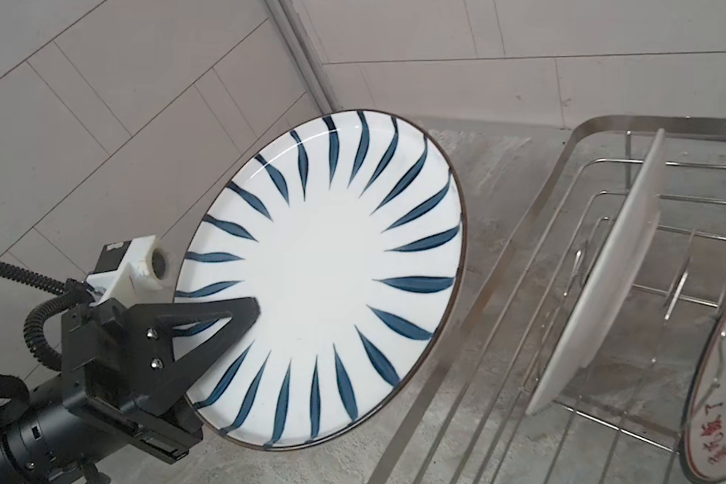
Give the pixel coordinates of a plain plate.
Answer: (609,271)
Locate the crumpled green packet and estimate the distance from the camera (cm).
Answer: I'd need a view that shows the crumpled green packet, and this one doesn't.
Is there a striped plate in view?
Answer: Yep
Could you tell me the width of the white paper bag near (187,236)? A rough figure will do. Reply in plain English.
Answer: I can't spot any white paper bag.
